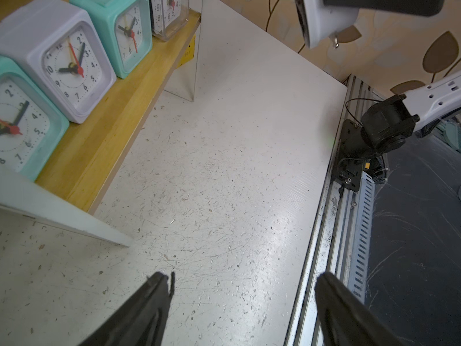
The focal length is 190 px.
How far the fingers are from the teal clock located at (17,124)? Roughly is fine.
Estimated at 17cm.
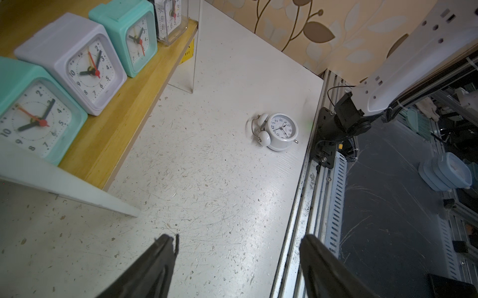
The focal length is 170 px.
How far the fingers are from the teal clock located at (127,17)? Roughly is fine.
Estimated at 22cm.
